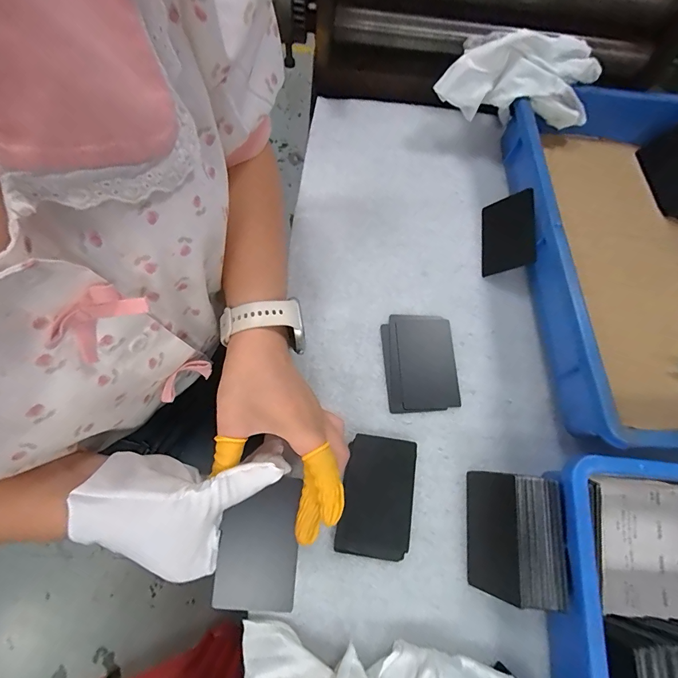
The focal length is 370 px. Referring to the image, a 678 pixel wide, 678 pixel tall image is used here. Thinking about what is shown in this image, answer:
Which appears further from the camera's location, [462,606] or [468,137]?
[468,137]

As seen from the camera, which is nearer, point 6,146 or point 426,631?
point 6,146

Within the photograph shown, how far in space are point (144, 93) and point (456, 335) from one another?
0.981ft

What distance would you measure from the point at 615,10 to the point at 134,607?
1324mm

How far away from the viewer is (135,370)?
0.234 m

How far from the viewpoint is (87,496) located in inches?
8.87

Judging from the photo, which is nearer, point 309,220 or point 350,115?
point 309,220

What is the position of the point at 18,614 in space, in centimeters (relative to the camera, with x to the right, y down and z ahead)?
(-73.4, 63.2, 85.1)

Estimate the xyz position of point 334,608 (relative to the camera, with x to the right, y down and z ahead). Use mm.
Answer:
(-3, 208, 287)

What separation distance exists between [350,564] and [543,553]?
0.143 metres

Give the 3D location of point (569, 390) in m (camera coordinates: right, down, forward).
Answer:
(0.188, 0.042, 0.302)

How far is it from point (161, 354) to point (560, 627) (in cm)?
32.8

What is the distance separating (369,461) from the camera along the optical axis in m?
0.310

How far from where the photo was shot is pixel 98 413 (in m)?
0.227

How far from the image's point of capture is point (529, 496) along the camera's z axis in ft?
0.898

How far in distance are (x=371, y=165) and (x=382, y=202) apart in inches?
2.21

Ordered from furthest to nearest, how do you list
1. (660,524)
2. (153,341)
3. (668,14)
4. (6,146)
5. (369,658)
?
(668,14) → (660,524) → (369,658) → (153,341) → (6,146)

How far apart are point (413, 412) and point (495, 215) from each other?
226mm

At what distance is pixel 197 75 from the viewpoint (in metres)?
0.208

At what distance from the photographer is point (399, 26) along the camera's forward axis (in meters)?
0.400

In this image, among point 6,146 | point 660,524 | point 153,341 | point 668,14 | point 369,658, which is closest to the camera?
point 6,146

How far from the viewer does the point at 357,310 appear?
0.362 m

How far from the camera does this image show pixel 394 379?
0.344 metres
